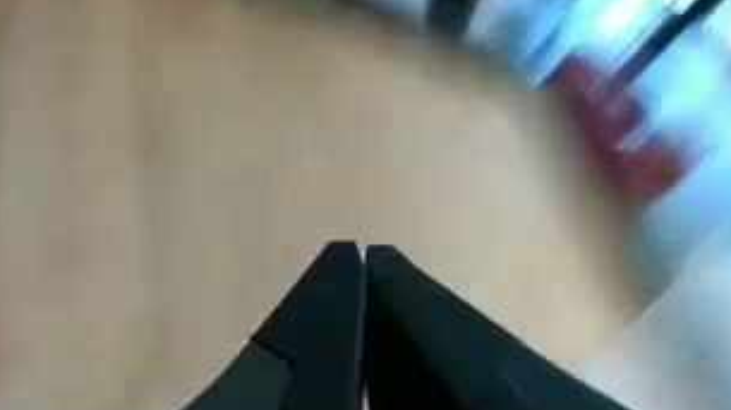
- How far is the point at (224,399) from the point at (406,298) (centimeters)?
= 2.9
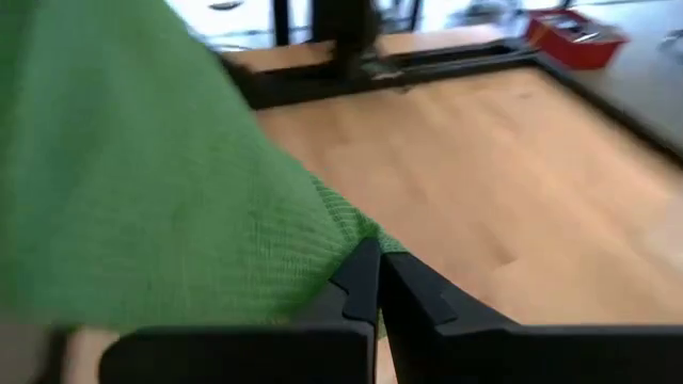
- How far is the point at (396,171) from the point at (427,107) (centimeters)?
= 15.7
